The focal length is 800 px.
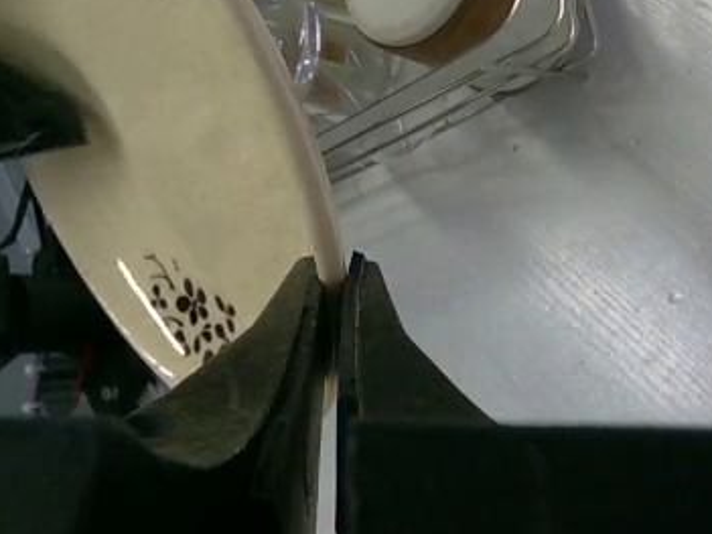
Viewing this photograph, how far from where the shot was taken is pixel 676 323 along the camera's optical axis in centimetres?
34.4

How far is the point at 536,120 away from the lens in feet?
1.293

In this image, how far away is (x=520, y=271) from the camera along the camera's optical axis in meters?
0.398

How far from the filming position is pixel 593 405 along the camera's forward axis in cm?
36.9

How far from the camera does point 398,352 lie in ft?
0.322

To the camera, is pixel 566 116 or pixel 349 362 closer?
pixel 349 362

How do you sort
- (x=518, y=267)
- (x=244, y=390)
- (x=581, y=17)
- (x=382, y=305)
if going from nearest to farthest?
1. (x=244, y=390)
2. (x=382, y=305)
3. (x=581, y=17)
4. (x=518, y=267)

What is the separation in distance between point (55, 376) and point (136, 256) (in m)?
0.497

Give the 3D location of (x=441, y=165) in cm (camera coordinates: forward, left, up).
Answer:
(43.5, -4.7, 5.6)

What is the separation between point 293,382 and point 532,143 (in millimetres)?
328

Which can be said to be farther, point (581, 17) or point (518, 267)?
point (518, 267)

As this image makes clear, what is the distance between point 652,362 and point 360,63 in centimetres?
18.5

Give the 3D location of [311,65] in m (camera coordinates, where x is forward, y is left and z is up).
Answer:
(0.348, 0.020, 0.089)

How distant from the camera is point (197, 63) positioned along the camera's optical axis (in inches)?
6.55

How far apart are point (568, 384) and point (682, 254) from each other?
8.1 cm

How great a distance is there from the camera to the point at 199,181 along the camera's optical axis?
191 mm

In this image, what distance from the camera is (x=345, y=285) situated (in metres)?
0.127

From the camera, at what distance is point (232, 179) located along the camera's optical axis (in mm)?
179

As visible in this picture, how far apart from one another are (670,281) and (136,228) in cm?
23.4

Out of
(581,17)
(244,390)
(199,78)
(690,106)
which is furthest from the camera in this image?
(581,17)

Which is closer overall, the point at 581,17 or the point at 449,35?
the point at 449,35

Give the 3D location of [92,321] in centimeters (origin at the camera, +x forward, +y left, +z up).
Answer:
(64.1, 20.8, -4.2)
